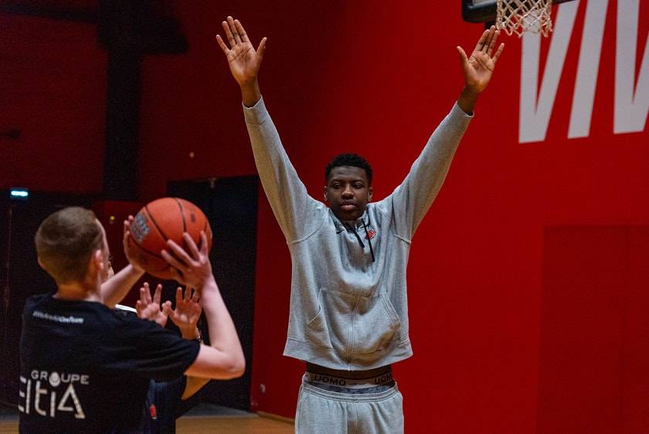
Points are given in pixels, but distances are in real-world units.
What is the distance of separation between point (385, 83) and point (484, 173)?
1.99 metres

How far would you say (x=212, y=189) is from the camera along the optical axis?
58.0ft

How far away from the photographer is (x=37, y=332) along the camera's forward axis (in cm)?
449

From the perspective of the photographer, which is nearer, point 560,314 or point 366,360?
point 366,360

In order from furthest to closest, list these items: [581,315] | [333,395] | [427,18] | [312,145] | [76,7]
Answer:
[76,7] > [312,145] > [427,18] > [581,315] > [333,395]

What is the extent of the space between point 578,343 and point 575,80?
1674 mm

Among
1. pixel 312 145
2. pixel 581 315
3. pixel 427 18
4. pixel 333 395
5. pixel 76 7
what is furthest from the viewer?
pixel 76 7

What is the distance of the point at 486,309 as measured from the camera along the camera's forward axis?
11.3 meters

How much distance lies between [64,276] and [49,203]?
550 inches

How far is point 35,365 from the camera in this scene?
4.45 metres

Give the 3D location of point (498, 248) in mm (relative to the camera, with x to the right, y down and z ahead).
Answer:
(1196, 218, 11224)

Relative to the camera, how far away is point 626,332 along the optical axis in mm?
9791

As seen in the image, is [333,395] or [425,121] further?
[425,121]

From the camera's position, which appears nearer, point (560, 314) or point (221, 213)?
point (560, 314)

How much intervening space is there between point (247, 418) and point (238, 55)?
9.95 metres

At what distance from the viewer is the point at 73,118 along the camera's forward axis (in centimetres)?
1882

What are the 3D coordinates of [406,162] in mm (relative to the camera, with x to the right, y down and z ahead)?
(639, -424, 12816)

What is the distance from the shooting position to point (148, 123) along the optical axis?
62.5 ft

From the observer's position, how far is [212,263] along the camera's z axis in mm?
17510

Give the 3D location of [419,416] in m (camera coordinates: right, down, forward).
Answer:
(0.71, 1.49, 12.24)

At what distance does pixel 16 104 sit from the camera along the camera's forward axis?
18.1 meters

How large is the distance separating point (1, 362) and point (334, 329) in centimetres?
1181

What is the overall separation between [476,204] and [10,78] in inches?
314
